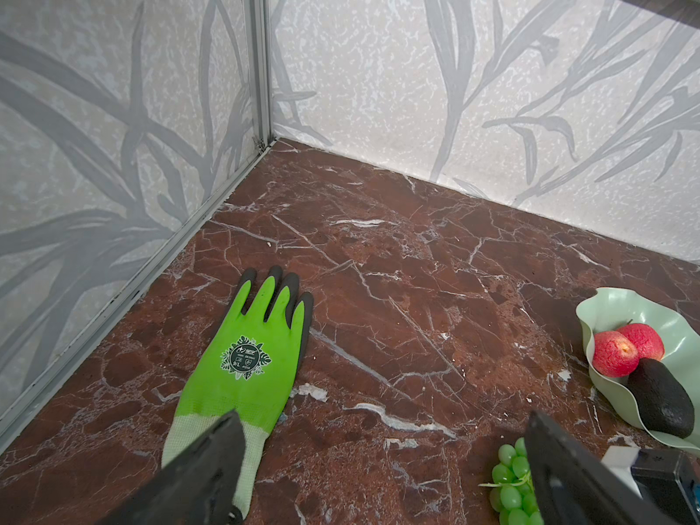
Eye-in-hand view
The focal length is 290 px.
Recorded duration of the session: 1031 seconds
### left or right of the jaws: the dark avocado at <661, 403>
right

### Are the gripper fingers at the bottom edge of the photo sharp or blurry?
Blurry

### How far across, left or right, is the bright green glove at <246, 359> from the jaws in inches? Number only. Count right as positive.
-5.5

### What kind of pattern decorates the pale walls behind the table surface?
The walls have a pattern of long grey leaves and stems.

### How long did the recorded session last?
1031 seconds

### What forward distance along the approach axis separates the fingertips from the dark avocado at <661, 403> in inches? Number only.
7.0

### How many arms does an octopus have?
An octopus has eight arms.

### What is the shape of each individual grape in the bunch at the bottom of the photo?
Round to slightly oval

